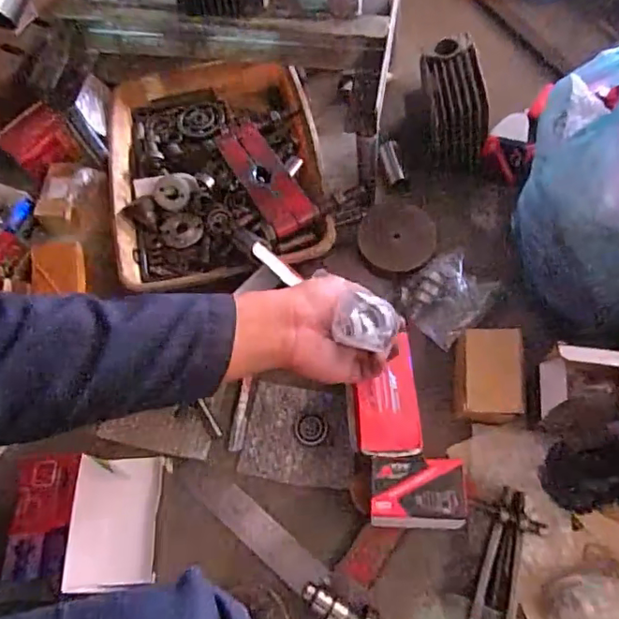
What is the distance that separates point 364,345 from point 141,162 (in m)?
0.468

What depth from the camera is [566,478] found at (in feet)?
1.610

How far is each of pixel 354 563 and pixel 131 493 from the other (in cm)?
25.3

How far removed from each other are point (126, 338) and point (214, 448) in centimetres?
25.8

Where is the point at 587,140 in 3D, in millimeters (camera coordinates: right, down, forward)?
(203, -123, 372)

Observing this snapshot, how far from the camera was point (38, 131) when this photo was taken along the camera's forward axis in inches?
29.09

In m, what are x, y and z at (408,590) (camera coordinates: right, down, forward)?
(0.099, 0.276, 0.541)

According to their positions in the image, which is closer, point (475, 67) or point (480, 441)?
point (480, 441)

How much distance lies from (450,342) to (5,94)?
0.688 metres

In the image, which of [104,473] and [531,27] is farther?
[531,27]

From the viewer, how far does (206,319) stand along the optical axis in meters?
0.414

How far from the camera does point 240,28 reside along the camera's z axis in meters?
0.615

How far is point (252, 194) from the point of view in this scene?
709mm

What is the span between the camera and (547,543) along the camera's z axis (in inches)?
21.23

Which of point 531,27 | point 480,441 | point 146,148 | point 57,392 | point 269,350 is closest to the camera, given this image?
point 57,392

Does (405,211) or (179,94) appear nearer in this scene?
(405,211)

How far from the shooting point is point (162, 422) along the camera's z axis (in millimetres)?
629

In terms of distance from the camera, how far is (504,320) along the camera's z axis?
56.9 cm

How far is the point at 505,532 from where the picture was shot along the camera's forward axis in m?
0.529

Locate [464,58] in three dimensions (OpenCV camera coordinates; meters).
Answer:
(0.204, -0.328, 0.667)

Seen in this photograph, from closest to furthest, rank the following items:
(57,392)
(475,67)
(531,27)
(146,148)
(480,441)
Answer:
(57,392), (480,441), (475,67), (146,148), (531,27)

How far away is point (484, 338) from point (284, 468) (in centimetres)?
26.2

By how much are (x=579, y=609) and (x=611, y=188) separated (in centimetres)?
37.5
